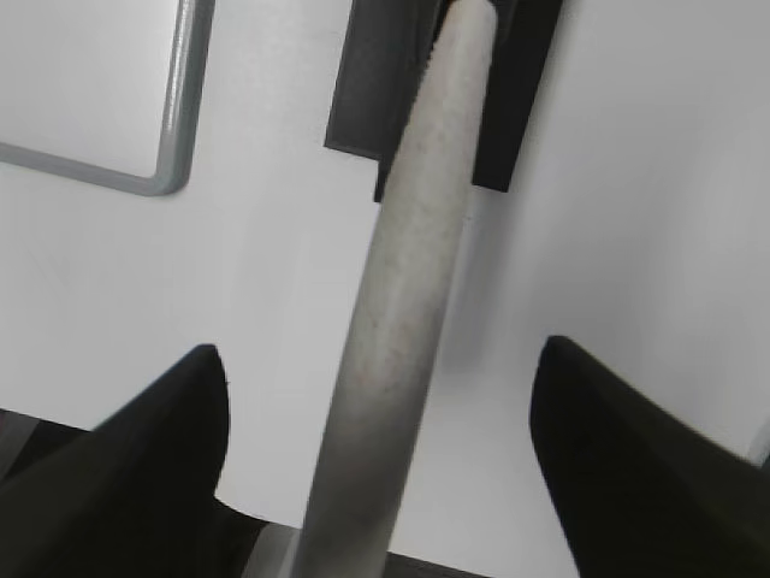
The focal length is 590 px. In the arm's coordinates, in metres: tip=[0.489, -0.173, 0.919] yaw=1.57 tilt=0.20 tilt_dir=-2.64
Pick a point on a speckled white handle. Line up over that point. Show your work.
Speckled white handle: at (409, 290)
Going straight down, the gripper lands at: (381, 390)
Error right in the picture ≈ 0.006 m
Error up in the picture ≈ 0.023 m
Picture right, in the arm's axes = (cos(yaw), sin(yaw)) = (cos(1.57), sin(1.57)) = (0.001, 1.000)
Picture up, in the arm's axes = (-sin(yaw), cos(yaw)) = (-1.000, 0.001)
Move = error right * picture right + error up * picture up = 0.006 * (0.001, 1.000) + 0.023 * (-1.000, 0.001) = (-0.023, 0.006) m
Goal = tip + move = (0.489, -0.173) + (-0.023, 0.006) = (0.466, -0.167) m
Distance to move = sqrt((-0.023)^2 + 0.006^2) = 0.024 m
Already lined up (within 0.02 m)? 0.024 >= 0.02, so no
